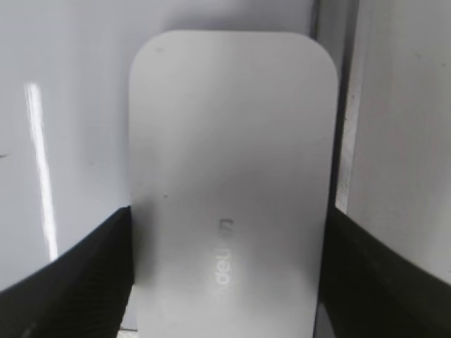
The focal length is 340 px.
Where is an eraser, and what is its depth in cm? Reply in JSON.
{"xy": [229, 105], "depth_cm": 9.9}
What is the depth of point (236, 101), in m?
0.10
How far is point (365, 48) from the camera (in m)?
0.13
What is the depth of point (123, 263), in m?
0.10
